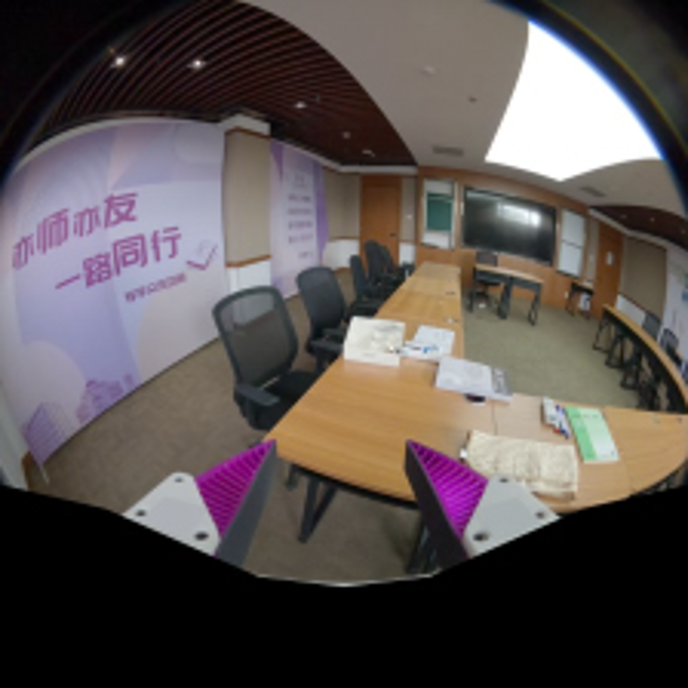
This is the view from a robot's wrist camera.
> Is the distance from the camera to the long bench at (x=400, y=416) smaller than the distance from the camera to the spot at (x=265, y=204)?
yes
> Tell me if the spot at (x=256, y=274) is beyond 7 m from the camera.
no
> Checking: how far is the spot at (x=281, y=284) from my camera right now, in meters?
3.91 m
